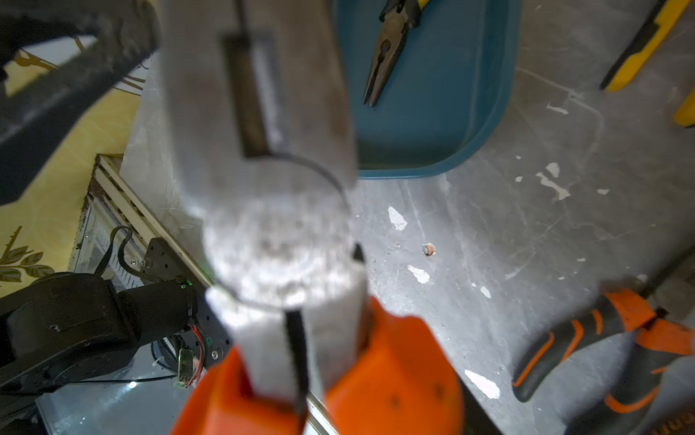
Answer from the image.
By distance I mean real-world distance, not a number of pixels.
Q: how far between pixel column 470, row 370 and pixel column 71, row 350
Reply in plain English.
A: As the crow flies, pixel column 470, row 370 to pixel column 71, row 350 is 0.326 m.
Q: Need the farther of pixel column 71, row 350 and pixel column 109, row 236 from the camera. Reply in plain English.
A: Of pixel column 71, row 350 and pixel column 109, row 236, the one sitting further away is pixel column 109, row 236.
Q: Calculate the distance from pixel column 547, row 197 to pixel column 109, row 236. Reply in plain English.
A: Straight-line distance, pixel column 547, row 197 to pixel column 109, row 236: 0.592 m.
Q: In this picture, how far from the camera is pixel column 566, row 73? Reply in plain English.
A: Along the camera's viewing axis, pixel column 566, row 73 is 0.168 m out.
